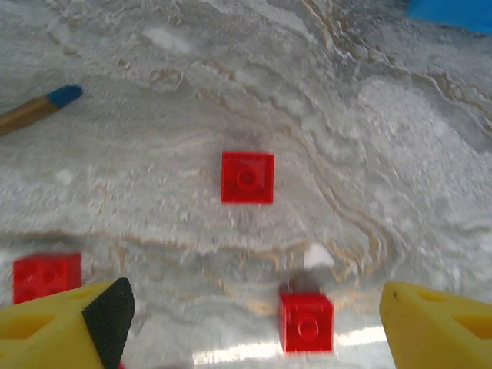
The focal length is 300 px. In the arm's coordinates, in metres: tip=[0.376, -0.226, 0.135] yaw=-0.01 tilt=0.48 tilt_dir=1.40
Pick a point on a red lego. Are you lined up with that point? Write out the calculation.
Red lego: at (248, 172)
Going straight down, the gripper lands at: (239, 240)
Offset right in the picture ≈ 0.005 m
Offset up in the picture ≈ 0.046 m
Picture right, in the arm's axes = (cos(yaw), sin(yaw)) = (cos(-0.01), sin(-0.01)) = (1.000, -0.010)
Picture up, in the arm's axes = (-sin(yaw), cos(yaw)) = (0.010, 1.000)
Move = offset right × picture right + offset up × picture up = 0.005 × (1.000, -0.010) + 0.046 × (0.010, 1.000) = (0.005, 0.046) m
Target = tip + move = (0.376, -0.226) + (0.005, 0.046) = (0.381, -0.180) m
Length of the move = √(0.005² + 0.046²) = 0.046 m
Lined up (within 0.02 m)? 0.046 ≥ 0.02, so no
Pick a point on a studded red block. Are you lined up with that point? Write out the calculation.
Studded red block: at (41, 274)
Going straight down, the gripper lands at: (239, 240)
Offset right in the picture ≈ -0.120 m
Offset up in the picture ≈ -0.016 m
Picture right, in the arm's axes = (cos(yaw), sin(yaw)) = (cos(-0.01), sin(-0.01)) = (1.000, -0.010)
Picture up, in the arm's axes = (-sin(yaw), cos(yaw)) = (0.010, 1.000)
Move = offset right × picture right + offset up × picture up = -0.120 × (1.000, -0.010) + (-0.016) × (0.010, 1.000) = (-0.120, -0.015) m
Target = tip + move = (0.376, -0.226) + (-0.120, -0.015) = (0.256, -0.241) m
Length of the move = √((-0.120)² + (-0.015)²) = 0.121 m
Lined up (within 0.02 m)? 0.121 ≥ 0.02, so no
